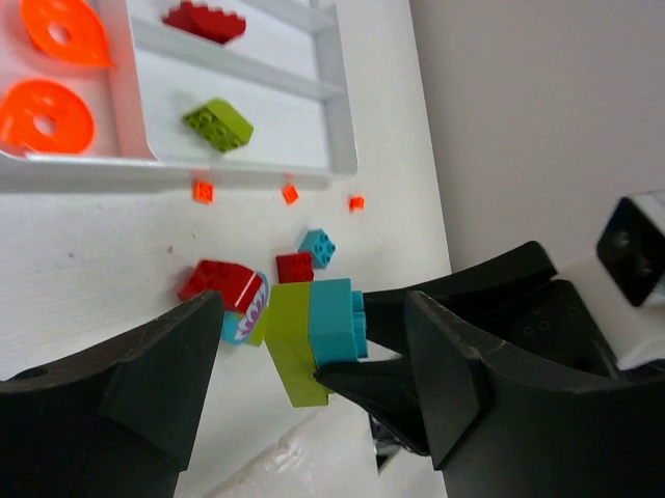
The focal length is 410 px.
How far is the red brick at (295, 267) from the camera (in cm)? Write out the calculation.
Real size ≈ 3.7 cm
Edge pixels: (276, 270), (312, 265)
Size in pixels = √((312 - 276)² + (270 - 265)²) = 36 px
Distance from the camera = focal length · real size / size in pixels = 410 · 3.7 / 36 = 42.1 cm
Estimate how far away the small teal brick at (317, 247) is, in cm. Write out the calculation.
Real size ≈ 3.8 cm
Edge pixels: (305, 234), (329, 260)
Size in pixels = √((329 - 305)² + (260 - 234)²) = 35 px
Distance from the camera = focal length · real size / size in pixels = 410 · 3.8 / 35 = 44.5 cm
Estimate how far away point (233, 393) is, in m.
0.353
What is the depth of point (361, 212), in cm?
54.0
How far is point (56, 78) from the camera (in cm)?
26.0
